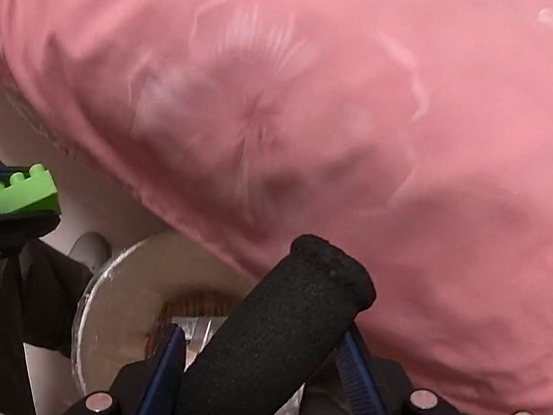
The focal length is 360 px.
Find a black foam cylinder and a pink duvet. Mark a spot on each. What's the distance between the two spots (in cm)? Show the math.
Black foam cylinder: pixel (297, 314), depth: about 10.2 cm
Pink duvet: pixel (389, 59), depth: about 14.2 cm
Difference in the image plane: about 11.6 cm
Depth difference = 14.2 - 10.2 = 4.0 cm
Distance = sqrt(difference in the image plane^2 + depth difference^2) = sqrt(11.6^2 + 4.0^2) = 12.3 cm
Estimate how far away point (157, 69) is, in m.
0.17
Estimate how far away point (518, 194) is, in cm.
13.4
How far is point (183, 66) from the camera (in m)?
0.17
